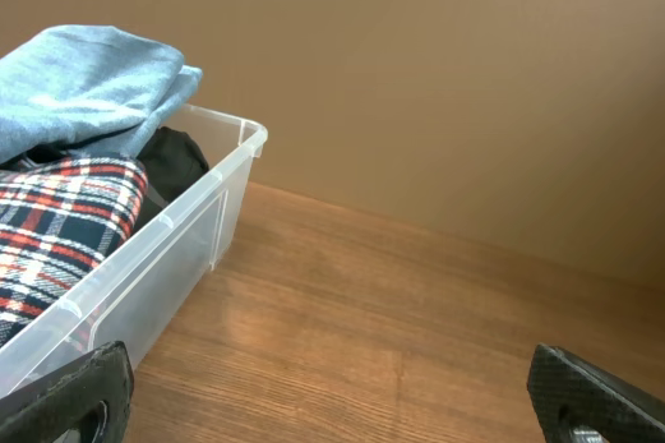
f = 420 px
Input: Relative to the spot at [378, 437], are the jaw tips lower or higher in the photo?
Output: higher
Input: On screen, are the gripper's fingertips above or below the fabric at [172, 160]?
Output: below
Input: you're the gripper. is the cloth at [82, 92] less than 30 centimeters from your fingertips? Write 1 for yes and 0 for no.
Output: 0
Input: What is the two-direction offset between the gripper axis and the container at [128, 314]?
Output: left: 12.3 centimeters, down: 8.1 centimeters
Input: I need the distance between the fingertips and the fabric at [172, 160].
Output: 34.9 centimeters
